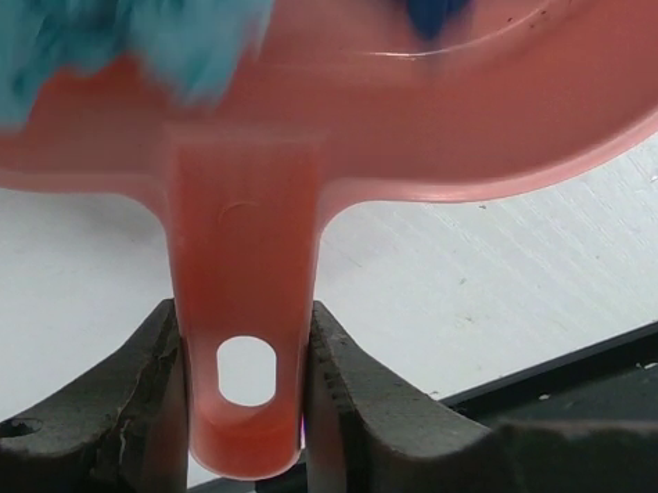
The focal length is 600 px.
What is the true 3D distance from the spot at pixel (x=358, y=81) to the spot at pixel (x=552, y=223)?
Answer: 0.074 m
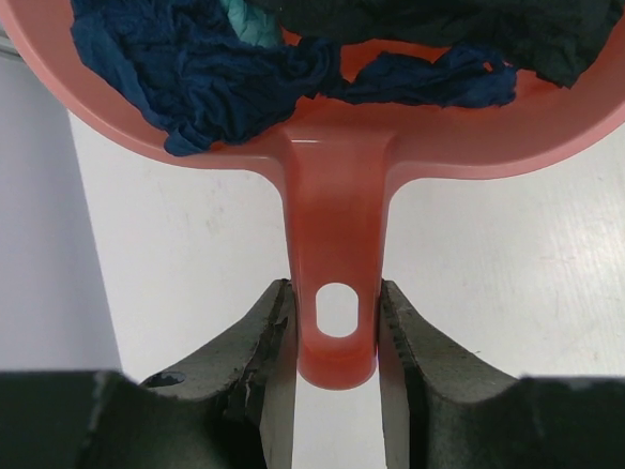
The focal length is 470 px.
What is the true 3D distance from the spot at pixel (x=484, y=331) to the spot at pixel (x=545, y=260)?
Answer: 0.083 m
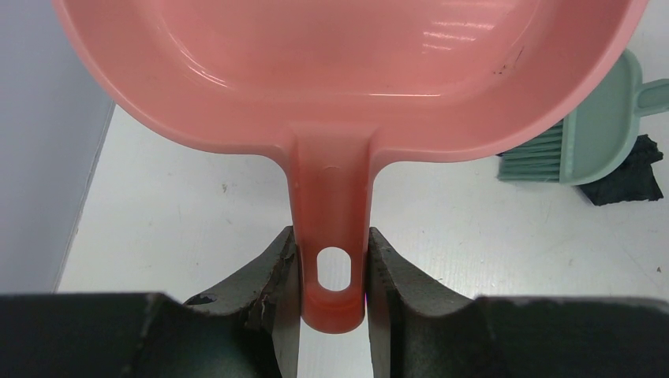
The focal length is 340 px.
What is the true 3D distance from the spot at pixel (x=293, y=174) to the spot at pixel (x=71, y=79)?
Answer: 0.481 m
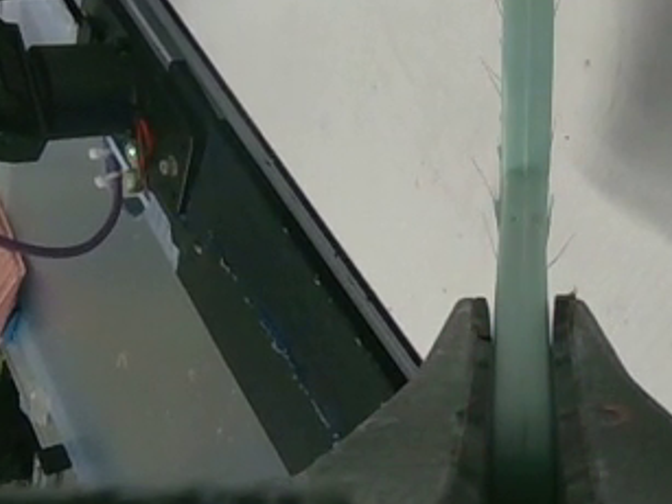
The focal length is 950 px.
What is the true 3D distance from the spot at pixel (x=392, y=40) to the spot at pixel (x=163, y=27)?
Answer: 0.254 m
